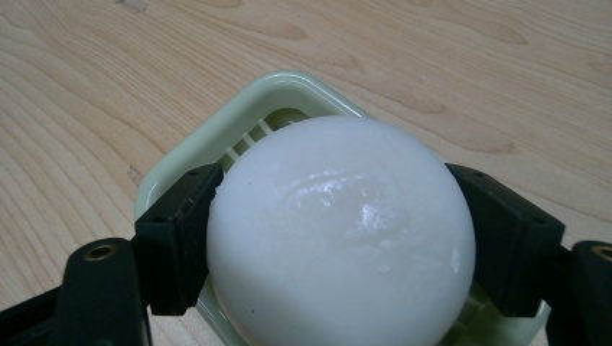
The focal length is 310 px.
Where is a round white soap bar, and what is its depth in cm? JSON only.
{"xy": [341, 245], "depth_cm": 6.9}
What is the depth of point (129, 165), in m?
0.152
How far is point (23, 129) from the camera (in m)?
0.168
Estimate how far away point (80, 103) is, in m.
0.171
